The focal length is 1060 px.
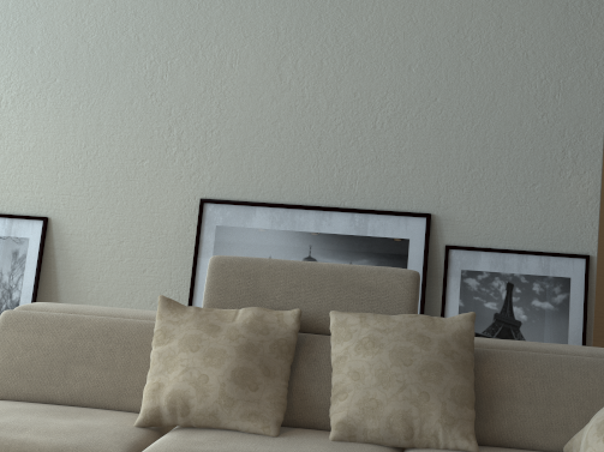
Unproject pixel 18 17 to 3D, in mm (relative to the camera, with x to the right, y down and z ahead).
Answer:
(-1503, -1109, 5644)

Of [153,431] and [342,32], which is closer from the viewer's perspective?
[153,431]

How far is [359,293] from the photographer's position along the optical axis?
152 inches

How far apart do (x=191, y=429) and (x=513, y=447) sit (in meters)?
1.07

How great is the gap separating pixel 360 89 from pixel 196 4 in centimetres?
97

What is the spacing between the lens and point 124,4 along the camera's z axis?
554 cm

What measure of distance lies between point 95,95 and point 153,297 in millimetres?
1101

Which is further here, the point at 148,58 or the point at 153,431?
the point at 148,58

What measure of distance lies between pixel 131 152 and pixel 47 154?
458mm

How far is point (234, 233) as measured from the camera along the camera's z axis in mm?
5419

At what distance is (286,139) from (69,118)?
3.83 ft

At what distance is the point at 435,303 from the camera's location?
5.30 metres

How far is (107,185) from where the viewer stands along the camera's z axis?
5577 mm

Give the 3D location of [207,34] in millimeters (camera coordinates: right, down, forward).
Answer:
(-490, -993, 5471)

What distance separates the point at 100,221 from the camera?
18.3 feet

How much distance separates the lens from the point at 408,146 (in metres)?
5.31

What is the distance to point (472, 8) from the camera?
5236 mm

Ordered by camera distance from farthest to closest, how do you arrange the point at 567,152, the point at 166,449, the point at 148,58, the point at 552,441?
the point at 148,58
the point at 567,152
the point at 552,441
the point at 166,449

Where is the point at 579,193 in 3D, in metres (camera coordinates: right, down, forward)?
(1.36, -0.16, 5.17)

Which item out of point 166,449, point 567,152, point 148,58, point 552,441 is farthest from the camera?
point 148,58

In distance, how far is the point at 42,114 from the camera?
18.5ft

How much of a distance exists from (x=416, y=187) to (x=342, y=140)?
1.44 feet

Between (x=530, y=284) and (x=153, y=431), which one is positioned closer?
(x=153, y=431)
